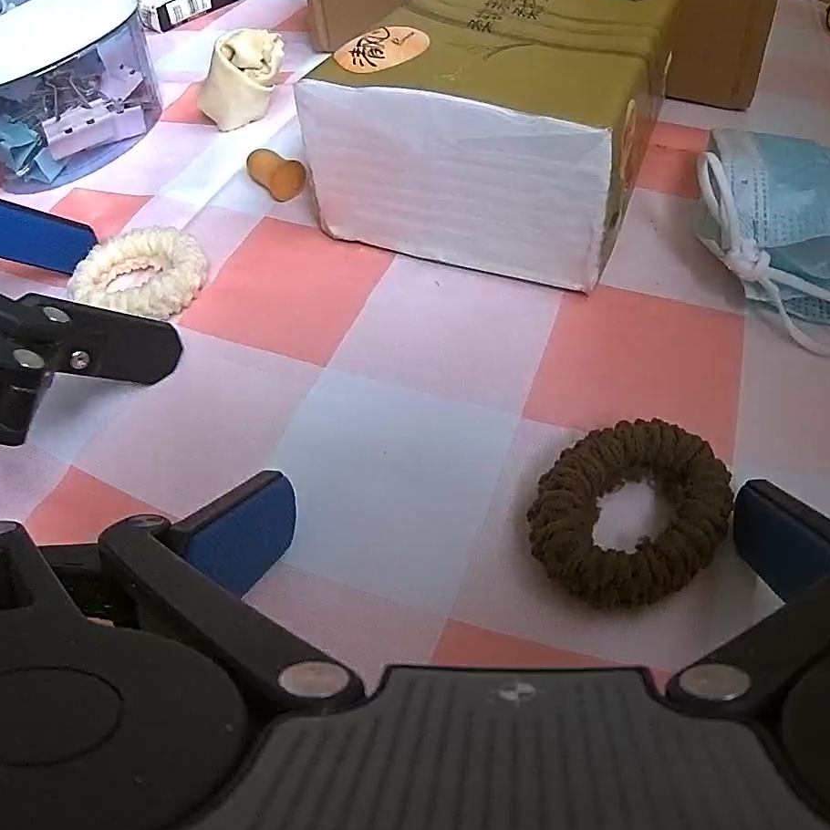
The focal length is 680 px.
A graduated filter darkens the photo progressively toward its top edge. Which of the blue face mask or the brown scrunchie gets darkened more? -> the blue face mask
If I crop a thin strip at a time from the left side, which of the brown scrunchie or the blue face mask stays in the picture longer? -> the blue face mask
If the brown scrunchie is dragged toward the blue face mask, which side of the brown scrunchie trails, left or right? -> left
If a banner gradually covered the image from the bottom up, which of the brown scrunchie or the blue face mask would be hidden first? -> the brown scrunchie
